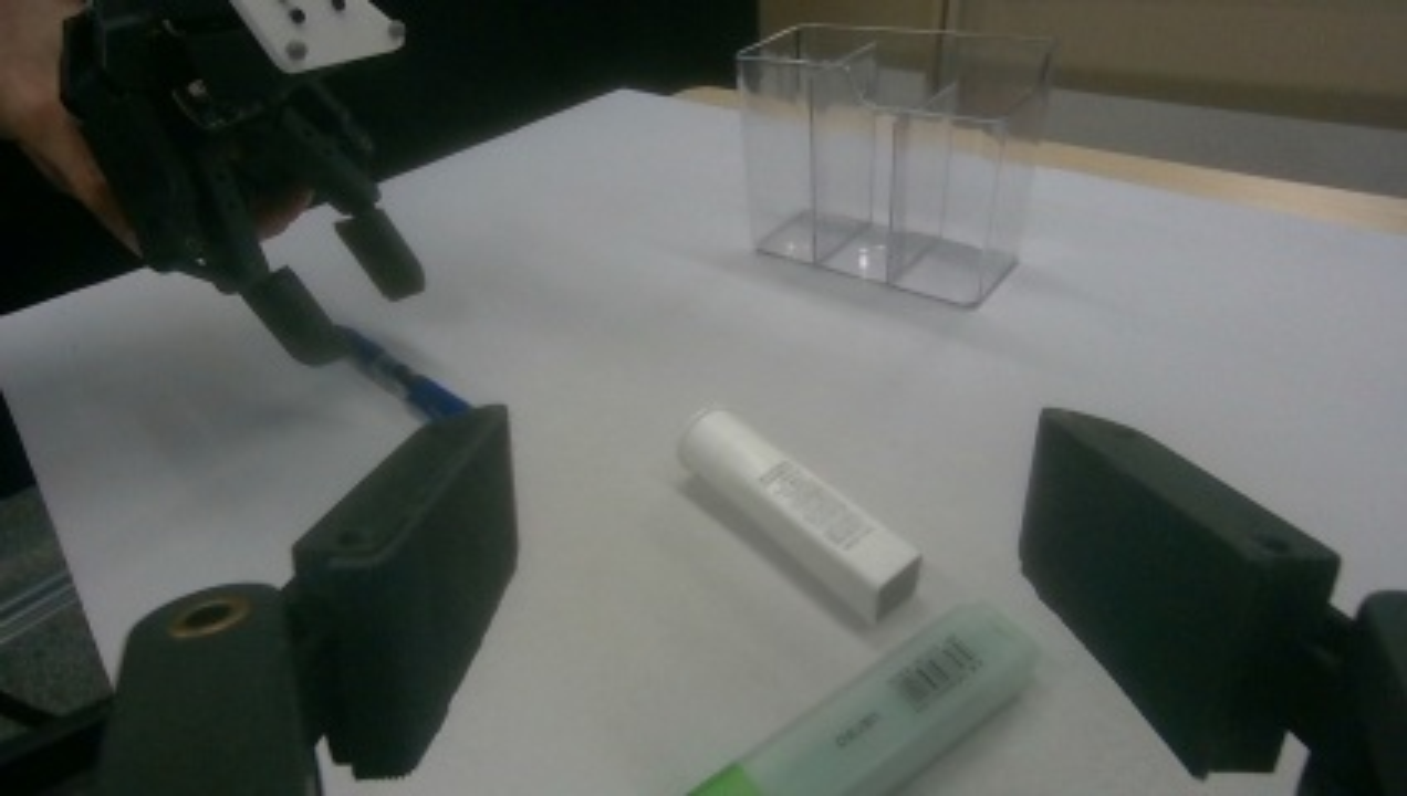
If a laser pointer's dot moved from the white tube at (798, 509) to the pen at (406, 386) on a screen displaying this picture, would it travel left or right?
left
Which side of the white tube at (798, 509) is the inner side, facing the pen at (406, 386), in the image, left or right?
left
